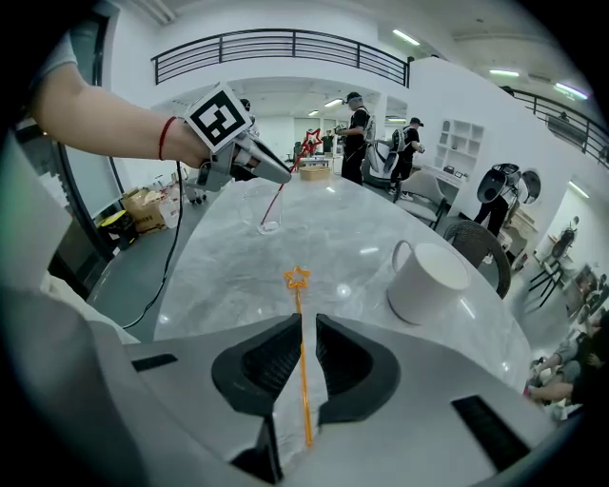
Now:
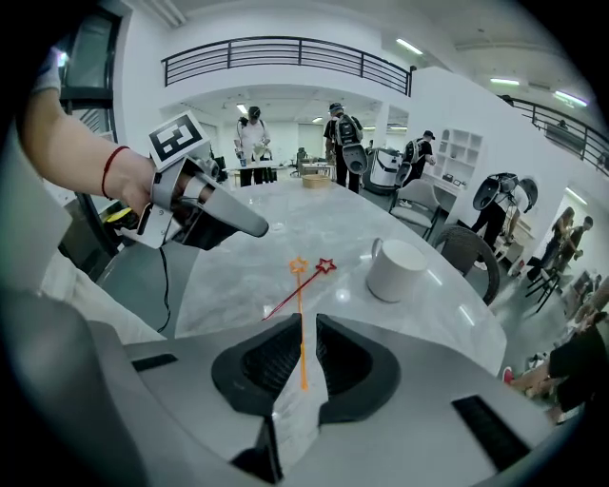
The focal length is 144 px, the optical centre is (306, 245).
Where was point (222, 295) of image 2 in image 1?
[200, 320]
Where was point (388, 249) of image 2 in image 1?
[421, 257]
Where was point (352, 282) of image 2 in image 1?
[369, 299]
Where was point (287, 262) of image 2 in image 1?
[283, 272]
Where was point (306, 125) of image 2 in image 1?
[302, 119]
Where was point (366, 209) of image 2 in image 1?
[374, 203]
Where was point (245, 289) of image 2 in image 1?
[228, 313]
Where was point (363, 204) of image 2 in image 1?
[371, 198]
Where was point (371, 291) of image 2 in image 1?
[393, 310]
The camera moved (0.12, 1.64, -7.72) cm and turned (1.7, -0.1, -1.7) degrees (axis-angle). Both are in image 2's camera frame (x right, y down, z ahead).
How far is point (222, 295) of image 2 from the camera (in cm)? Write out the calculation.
Same point in image 1: (200, 320)
Lens distortion: too large to triangulate
Depth ~ 24.7 cm
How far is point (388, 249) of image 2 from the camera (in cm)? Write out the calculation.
Same point in image 1: (421, 257)
Lens distortion: too large to triangulate
Depth ~ 22.0 cm
